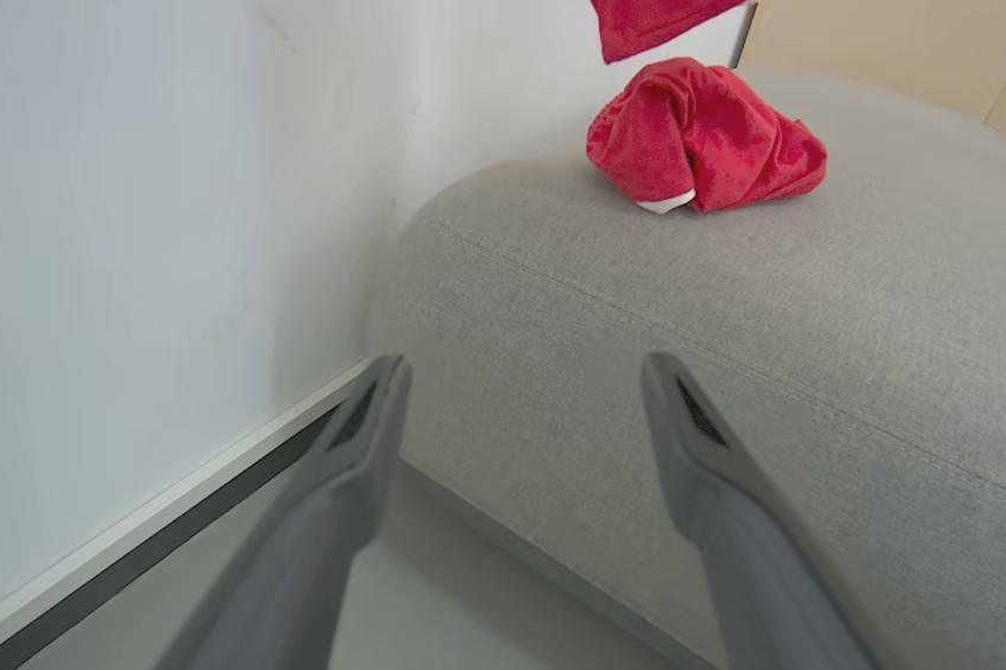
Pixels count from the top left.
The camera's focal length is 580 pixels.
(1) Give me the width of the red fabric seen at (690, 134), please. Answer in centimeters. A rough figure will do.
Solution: Maybe 10 centimetres.
